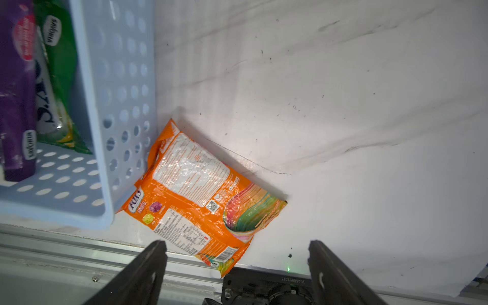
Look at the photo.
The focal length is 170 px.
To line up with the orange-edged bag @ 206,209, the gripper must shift left.
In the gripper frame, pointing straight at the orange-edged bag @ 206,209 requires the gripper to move down.
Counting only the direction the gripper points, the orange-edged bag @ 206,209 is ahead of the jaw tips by 3.1in.
